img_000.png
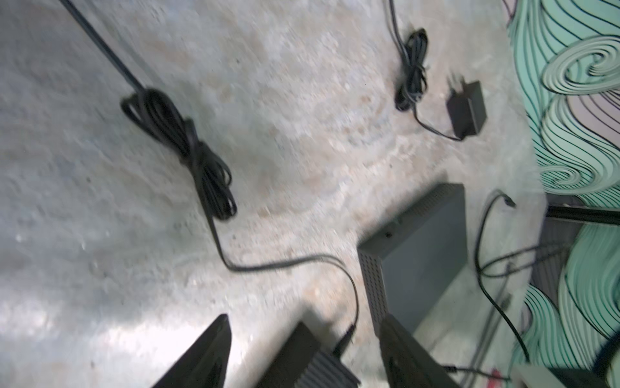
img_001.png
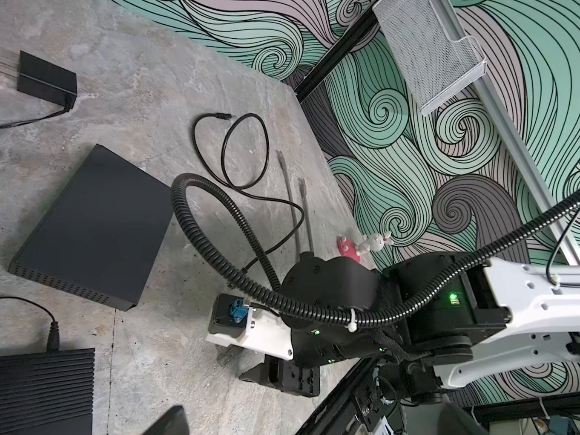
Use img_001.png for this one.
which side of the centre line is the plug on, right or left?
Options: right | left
left
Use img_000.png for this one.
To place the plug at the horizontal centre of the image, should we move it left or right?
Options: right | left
left
